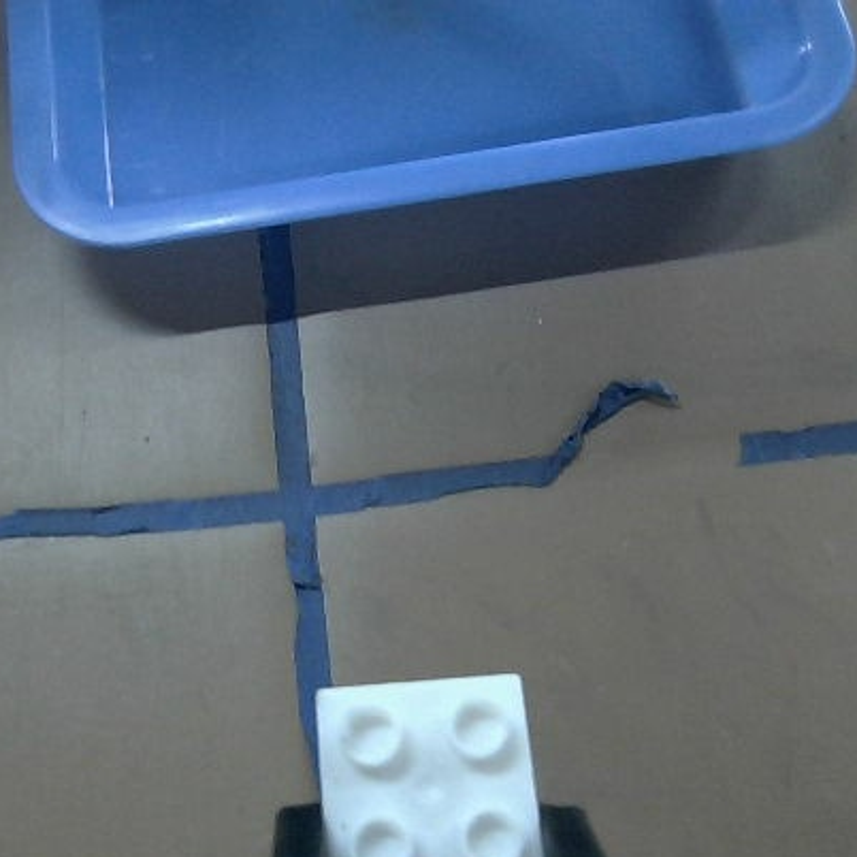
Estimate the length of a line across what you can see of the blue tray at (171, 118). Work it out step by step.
Physical span: about 25.0 cm
Opposite edges: (13, 122), (819, 122)
Span in the image = 819 - 13 = 806 px
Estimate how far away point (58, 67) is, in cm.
33.4
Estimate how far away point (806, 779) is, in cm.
26.9
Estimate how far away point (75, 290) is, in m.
0.33
